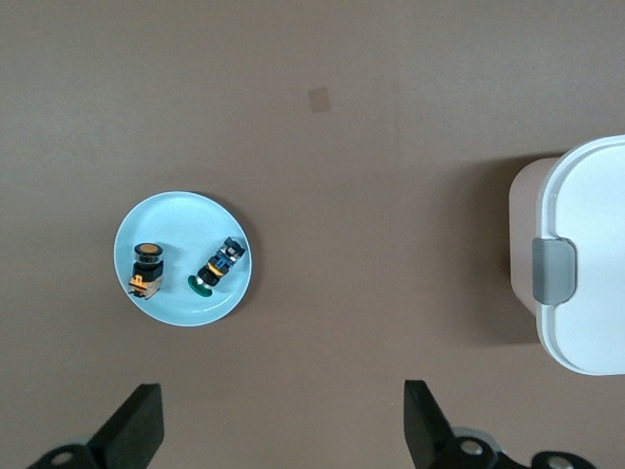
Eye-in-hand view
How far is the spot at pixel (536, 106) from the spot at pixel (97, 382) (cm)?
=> 71.2
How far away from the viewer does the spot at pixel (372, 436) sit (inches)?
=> 23.7
